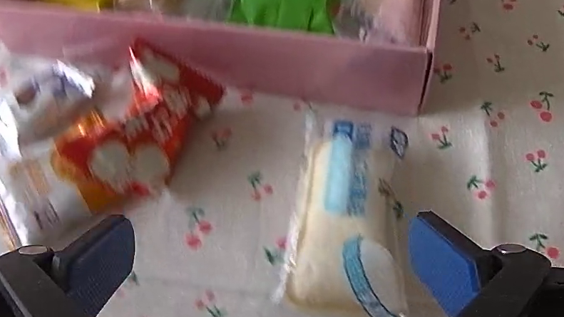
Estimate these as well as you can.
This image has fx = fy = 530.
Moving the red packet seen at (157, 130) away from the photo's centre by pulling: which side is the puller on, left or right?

left

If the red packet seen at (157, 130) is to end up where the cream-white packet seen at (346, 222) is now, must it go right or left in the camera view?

right

